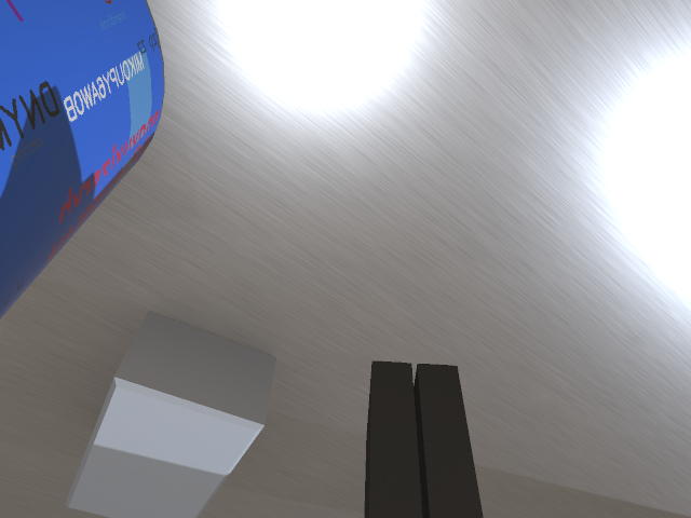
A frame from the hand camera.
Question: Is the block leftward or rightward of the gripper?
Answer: Left

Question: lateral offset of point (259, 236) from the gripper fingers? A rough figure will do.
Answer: Left 4 cm

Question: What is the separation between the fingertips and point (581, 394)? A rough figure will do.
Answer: Around 10 cm

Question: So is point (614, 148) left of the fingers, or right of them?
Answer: Right

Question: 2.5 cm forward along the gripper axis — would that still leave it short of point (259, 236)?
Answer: Yes

